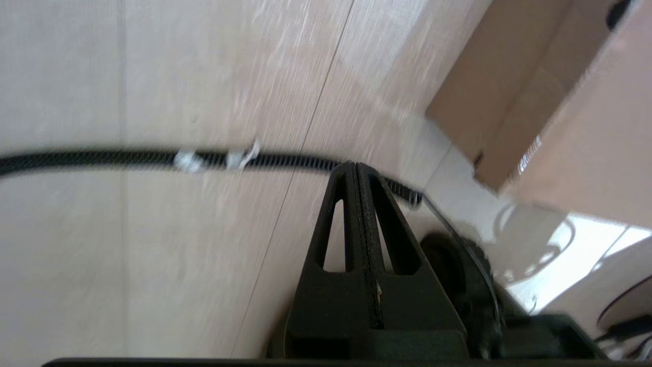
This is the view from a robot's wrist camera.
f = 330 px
Query: how far away is the shoebox at pixel <550, 101> from the camera in this shot
[A] 10.5 inches
[B] 5.5 inches
Result: [A] 10.5 inches
Query: What is the depth value of pixel <552, 67>?
[A] 10.6 inches
[B] 27.0 inches
[C] 16.9 inches
[D] 6.6 inches
Result: [A] 10.6 inches
Query: What is the Euclidean distance between the shoebox at pixel <550, 101> and pixel <304, 242>?
[A] 7.2 inches
[B] 14.9 inches
Result: [B] 14.9 inches
Query: Give me the depth of pixel <443, 104>.
[A] 15.4 inches
[B] 7.4 inches
[C] 66.5 inches
[D] 32.0 inches
Result: [A] 15.4 inches
Query: For pixel <99, 350> and pixel <304, 242>, which is farther from the camera?
[A] pixel <304, 242>
[B] pixel <99, 350>
Result: [B] pixel <99, 350>
Query: is pixel <539, 149> nearer to camera compared to pixel <128, 110>
[A] No
[B] Yes
Result: [B] Yes
Query: Range to pixel <539, 75>?
[A] 19.7 inches
[B] 35.7 inches
[C] 10.9 inches
[D] 64.7 inches
Result: [C] 10.9 inches
Query: What's the straight distance from pixel <539, 75> over to pixel <443, 104>?
[A] 2.4 inches
[B] 4.8 inches
[C] 3.4 inches
Result: [B] 4.8 inches
